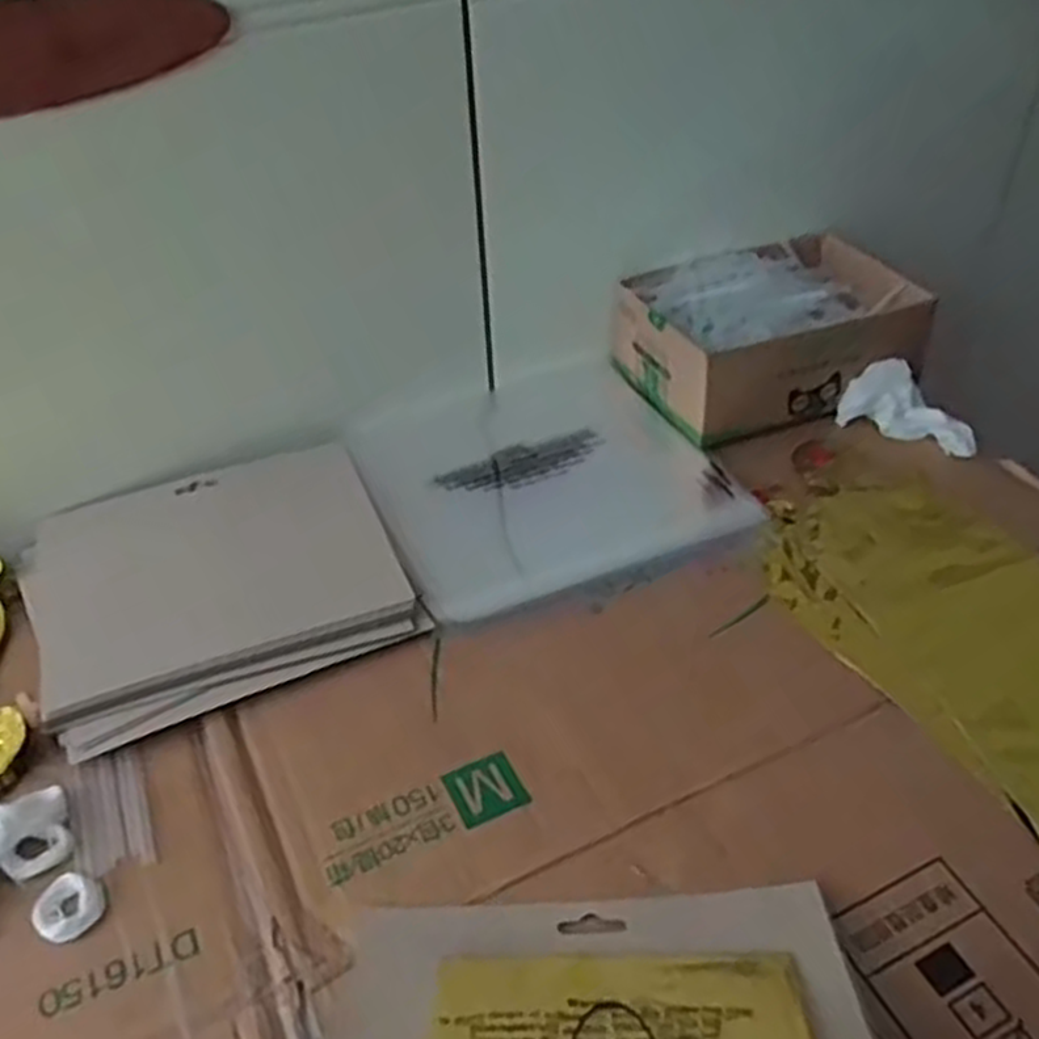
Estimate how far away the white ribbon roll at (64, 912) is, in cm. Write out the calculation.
Opposite edges: (40, 936), (100, 881)
True span: about 3.5 cm
Span in the image = sqrt((100 - 40)^2 + (936 - 881)^2) = 81 px
Focal length: about 990 px
Depth = focal length * true span / span in the image = 990 * 3.5 / 81 = 42.8 cm
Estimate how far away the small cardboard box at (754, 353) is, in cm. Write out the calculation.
Opposite edges: (622, 375), (932, 293)
True span: about 22.9 cm
Span in the image = sqrt((932 - 622)^2 + (375 - 293)^2) = 321 px
Depth = focal length * true span / span in the image = 990 * 22.9 / 321 = 70.6 cm
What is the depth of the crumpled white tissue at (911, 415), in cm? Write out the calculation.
Opposite edges: (838, 404), (976, 441)
True span: about 9.5 cm
Span in the image = sqrt((976 - 838)^2 + (441 - 404)^2) = 143 px
Depth = focal length * true span / span in the image = 990 * 9.5 / 143 = 65.8 cm
